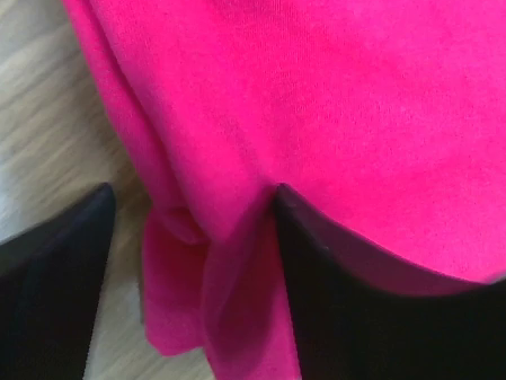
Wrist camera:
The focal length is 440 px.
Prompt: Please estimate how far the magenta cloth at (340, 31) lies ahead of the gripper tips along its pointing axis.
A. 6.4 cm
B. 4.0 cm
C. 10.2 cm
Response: B

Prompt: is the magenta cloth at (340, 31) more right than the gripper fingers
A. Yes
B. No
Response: A

